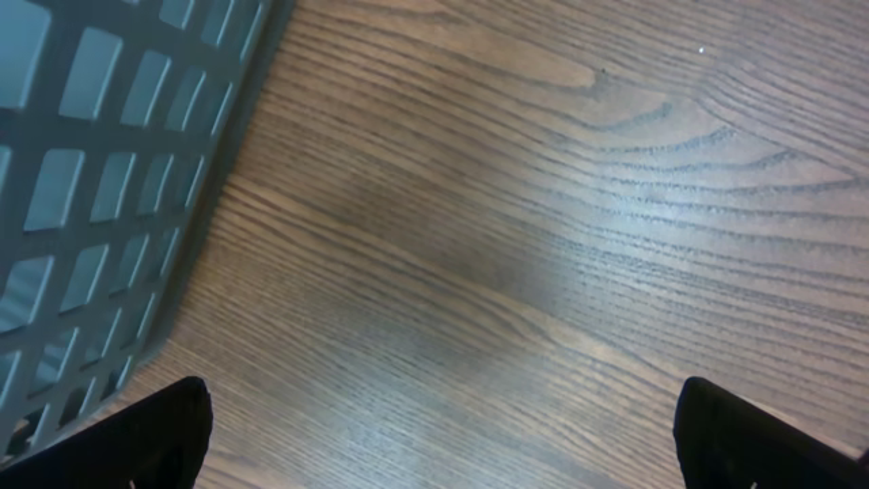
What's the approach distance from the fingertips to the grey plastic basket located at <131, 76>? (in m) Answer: Still 0.081m.
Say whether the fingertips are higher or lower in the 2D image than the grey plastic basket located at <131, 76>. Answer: The fingertips are lower in the 2D image.
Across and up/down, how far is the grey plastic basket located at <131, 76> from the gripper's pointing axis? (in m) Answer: Shift 0.099m left and 0.059m up.
